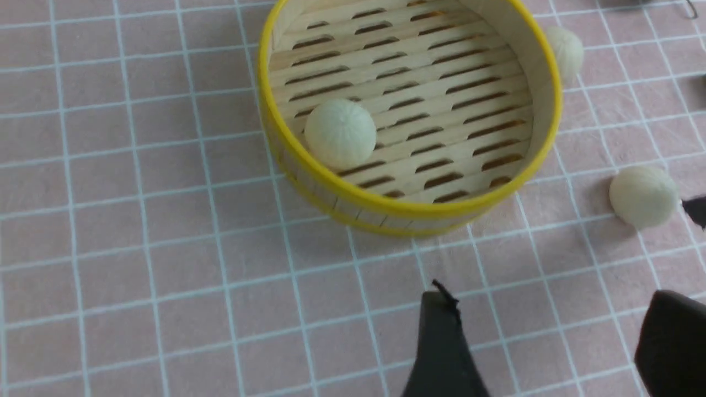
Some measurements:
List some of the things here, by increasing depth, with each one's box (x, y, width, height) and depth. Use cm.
white round ball: [304, 99, 73, 71], 33.5 cm
white round ball: [609, 167, 71, 62], 39.0 cm
yellow round basket: [259, 0, 302, 236], 39.2 cm
white round ball: [544, 26, 40, 57], 43.1 cm

